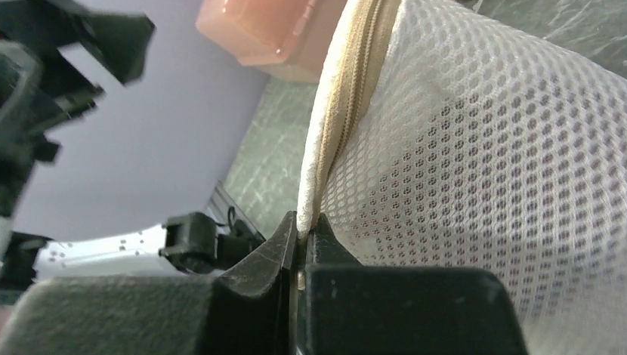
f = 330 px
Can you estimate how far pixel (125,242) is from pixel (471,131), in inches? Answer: Best guess: 20.7 in.
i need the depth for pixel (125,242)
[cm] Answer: Somewhere near 50.3 cm.
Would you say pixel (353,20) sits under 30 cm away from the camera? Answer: Yes.
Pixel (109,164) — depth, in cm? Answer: 70.1 cm from the camera.
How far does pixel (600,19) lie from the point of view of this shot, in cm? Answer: Depth: 27.2 cm.
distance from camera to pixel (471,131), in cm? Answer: I'd estimate 12.6 cm.
